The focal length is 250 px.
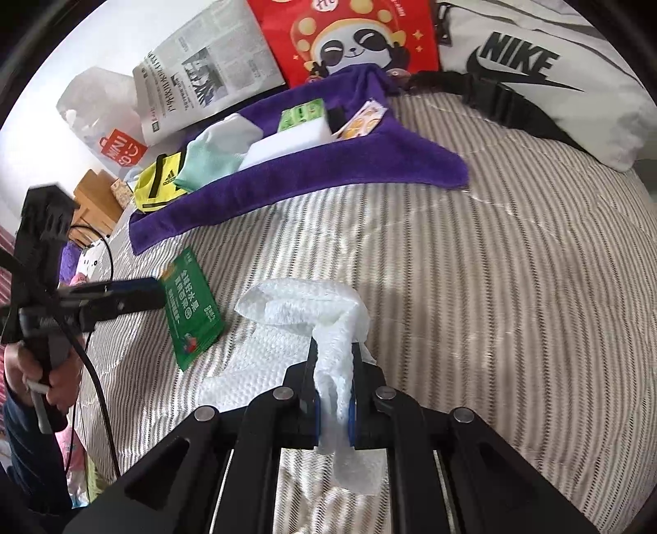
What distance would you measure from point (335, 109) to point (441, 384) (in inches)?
11.99

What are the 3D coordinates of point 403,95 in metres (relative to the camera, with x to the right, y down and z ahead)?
(0.092, -0.242, 0.259)

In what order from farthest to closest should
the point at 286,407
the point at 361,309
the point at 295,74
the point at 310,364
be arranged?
1. the point at 295,74
2. the point at 361,309
3. the point at 310,364
4. the point at 286,407

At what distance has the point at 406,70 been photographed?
24.5 cm

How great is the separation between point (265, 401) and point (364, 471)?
0.06 metres

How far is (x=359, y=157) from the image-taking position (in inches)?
6.71

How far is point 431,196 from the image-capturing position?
16.5cm

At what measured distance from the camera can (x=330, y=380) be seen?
0.280ft

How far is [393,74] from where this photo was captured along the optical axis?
10.01 inches

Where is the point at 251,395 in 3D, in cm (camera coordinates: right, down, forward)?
(-4.7, 6.6, 12.7)

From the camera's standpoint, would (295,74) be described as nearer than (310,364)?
No

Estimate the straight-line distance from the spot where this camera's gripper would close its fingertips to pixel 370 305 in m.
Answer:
0.03

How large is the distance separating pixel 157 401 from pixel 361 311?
0.610ft

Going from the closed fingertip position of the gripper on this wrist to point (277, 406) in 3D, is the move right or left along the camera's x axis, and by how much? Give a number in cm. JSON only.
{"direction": "left", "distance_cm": 1.9}

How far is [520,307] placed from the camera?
111mm

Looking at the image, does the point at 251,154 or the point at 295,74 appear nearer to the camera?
the point at 251,154

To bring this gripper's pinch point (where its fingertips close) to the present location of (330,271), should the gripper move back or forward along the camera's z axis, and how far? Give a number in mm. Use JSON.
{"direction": "forward", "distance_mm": 32}

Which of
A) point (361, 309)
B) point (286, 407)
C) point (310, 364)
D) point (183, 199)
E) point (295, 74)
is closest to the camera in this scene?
point (286, 407)

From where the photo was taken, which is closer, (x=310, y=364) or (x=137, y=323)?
(x=310, y=364)

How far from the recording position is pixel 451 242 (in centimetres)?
14.3

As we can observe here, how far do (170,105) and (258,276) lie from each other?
40.3cm

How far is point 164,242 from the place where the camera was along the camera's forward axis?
0.26 m

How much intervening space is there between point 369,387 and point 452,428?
33 mm

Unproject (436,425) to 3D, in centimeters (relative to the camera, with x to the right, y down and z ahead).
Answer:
(3.3, 4.7, 6.6)

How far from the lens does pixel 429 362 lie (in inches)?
4.57

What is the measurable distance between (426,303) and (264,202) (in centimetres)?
16.0

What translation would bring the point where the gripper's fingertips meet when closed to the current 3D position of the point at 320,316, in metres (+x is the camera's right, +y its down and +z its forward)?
(-0.008, -0.018, -0.009)
